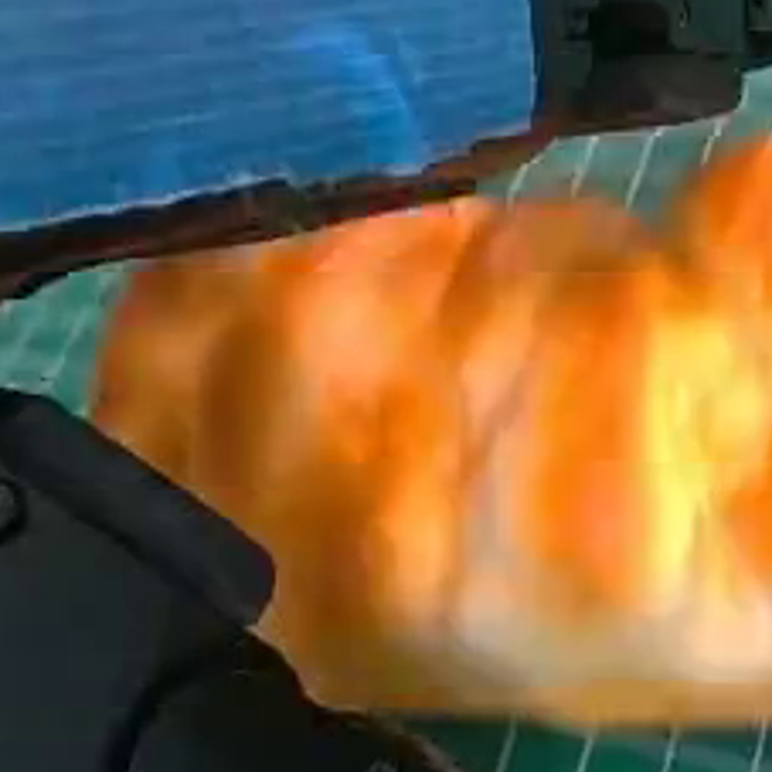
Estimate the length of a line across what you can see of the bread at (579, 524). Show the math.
True size ≈ 5.6 cm
Endpoints: (556, 200), (594, 726)
Size in the image = √((594 − 556)² + (726 − 200)²) = 527 px
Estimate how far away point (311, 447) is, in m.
0.138
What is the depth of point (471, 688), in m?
0.138
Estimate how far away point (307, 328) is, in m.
0.139
